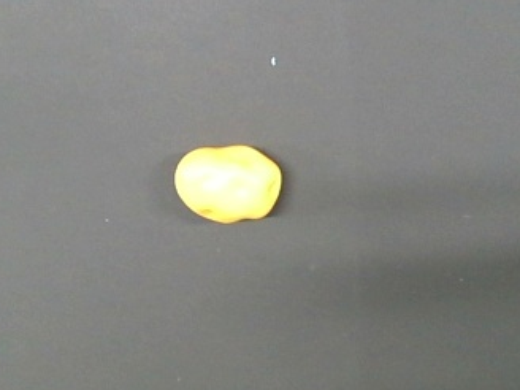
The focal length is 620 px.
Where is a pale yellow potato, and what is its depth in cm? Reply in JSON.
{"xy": [227, 184], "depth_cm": 52.5}
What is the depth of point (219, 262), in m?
0.604
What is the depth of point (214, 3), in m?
0.541
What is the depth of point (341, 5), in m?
0.542
